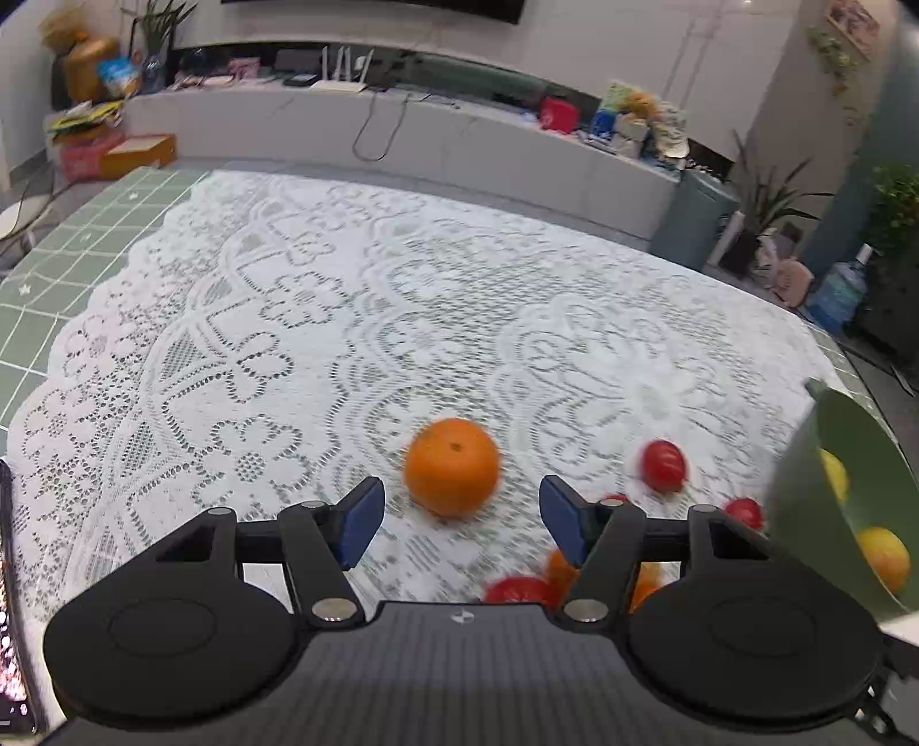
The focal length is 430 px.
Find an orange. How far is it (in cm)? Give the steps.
Position in the image: (452, 466)
Edges: (423, 508), (481, 427)
Apparent span = √((481 − 423)² + (508 − 427)²) = 100 px
True span ≈ 4.7 cm
Distance from the camera = focal length × true span / apparent span = 430 × 4.7 / 100 = 20.2 cm
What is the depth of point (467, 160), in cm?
146.1
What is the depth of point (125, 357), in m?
0.217
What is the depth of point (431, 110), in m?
1.315
